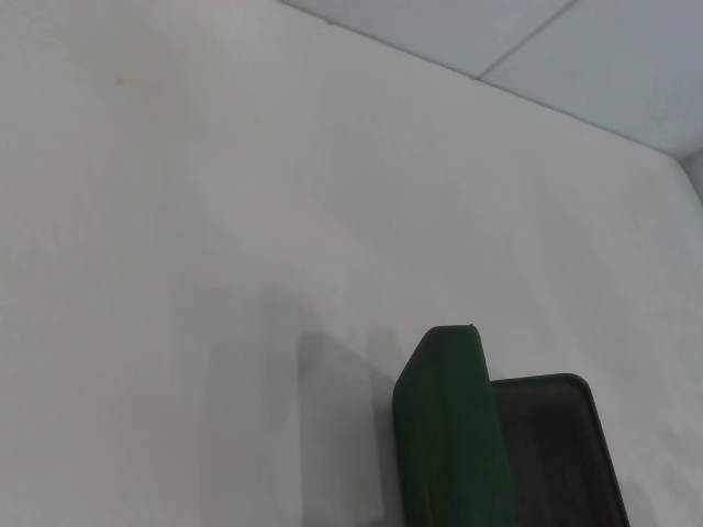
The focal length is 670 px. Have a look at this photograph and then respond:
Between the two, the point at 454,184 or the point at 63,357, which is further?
the point at 454,184

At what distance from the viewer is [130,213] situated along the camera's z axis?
0.228 m

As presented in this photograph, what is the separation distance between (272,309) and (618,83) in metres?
0.391

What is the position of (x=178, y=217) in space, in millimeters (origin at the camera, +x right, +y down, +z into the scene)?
(-59, -18, 241)

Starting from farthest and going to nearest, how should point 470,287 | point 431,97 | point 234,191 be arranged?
1. point 431,97
2. point 470,287
3. point 234,191

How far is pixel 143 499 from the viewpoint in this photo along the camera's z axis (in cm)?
18.9

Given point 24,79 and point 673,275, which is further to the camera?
point 673,275

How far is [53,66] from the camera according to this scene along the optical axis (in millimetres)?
233

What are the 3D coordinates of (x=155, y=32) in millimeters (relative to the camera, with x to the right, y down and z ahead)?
(-76, -95, 273)

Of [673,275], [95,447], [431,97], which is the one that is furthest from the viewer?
[673,275]

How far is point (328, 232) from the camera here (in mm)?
292

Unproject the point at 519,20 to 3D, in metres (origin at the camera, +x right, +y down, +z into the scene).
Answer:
(0.106, -0.149, 0.407)

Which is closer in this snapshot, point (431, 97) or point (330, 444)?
point (330, 444)

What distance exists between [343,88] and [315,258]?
0.113 metres

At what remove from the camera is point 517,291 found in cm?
37.5

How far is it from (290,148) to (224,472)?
14.8cm

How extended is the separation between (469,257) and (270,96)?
135 mm

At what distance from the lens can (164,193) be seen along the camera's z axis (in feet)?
0.793

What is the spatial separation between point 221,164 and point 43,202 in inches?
2.98

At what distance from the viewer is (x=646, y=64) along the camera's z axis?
503mm

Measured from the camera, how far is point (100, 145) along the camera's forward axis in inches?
9.16

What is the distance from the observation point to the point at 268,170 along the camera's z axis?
0.284 meters

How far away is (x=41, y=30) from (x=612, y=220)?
420 millimetres
